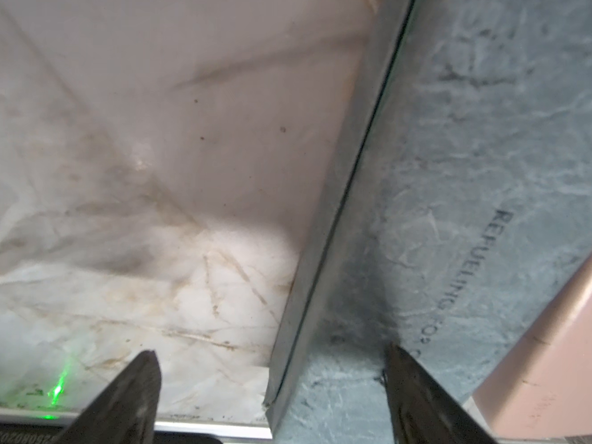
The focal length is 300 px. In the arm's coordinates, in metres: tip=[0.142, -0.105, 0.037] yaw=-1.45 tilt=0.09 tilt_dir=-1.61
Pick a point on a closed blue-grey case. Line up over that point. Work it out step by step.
Closed blue-grey case: at (498, 148)
Spot straight below the gripper: (266, 293)
Offset right in the picture ~ 0.048 m
Offset up in the picture ~ 0.067 m
Picture right, in the arm's axes = (cos(yaw), sin(yaw)) = (cos(-1.45), sin(-1.45)) = (0.121, -0.993)
Picture up, in the arm's axes = (-sin(yaw), cos(yaw)) = (0.993, 0.121)
Move = offset right * picture right + offset up * picture up = 0.048 * (0.121, -0.993) + 0.067 * (0.993, 0.121) = (0.072, -0.040) m
New position = tip + move = (0.142, -0.105) + (0.072, -0.040) = (0.214, -0.145) m
Distance to move = sqrt(0.072**2 + (-0.040)**2) = 0.082 m
Lined up before the move (within 0.02 m)? 0.082 >= 0.02, so no
